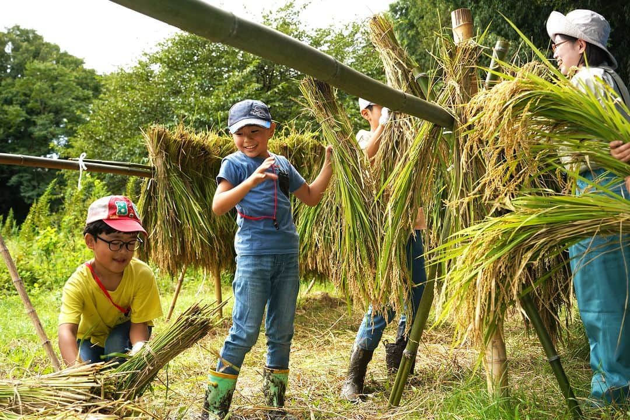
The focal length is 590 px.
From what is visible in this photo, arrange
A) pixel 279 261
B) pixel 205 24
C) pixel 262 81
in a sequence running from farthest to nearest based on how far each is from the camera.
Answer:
1. pixel 262 81
2. pixel 279 261
3. pixel 205 24

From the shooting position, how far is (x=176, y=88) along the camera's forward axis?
1352 cm

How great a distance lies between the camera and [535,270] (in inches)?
88.8

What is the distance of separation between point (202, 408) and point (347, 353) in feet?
5.10

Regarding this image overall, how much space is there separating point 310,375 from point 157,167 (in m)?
1.98

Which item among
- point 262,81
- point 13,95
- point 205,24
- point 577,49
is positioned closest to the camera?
point 205,24

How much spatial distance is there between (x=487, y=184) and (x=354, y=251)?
807 millimetres

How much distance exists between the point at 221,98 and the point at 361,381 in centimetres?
962

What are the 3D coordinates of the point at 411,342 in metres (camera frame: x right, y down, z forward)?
(0.37, 0.51, 2.26)

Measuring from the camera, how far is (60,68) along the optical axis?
21938 millimetres

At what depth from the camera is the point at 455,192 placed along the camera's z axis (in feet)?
7.07

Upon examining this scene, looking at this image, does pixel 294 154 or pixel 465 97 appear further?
pixel 294 154

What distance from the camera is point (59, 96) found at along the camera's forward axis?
842 inches

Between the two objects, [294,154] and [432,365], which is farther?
[294,154]

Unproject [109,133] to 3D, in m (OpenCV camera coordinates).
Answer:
(-5.00, -1.85, 14.23)

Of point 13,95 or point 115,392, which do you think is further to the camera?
point 13,95

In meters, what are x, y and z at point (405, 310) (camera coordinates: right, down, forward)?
(0.38, 0.42, 2.48)

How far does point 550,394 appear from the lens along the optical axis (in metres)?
2.33

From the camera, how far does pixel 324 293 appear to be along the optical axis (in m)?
6.57

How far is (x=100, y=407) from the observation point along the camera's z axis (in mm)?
1639

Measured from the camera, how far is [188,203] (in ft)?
14.6

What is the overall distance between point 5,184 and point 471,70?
65.0ft

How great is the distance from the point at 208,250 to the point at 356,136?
80.6 inches
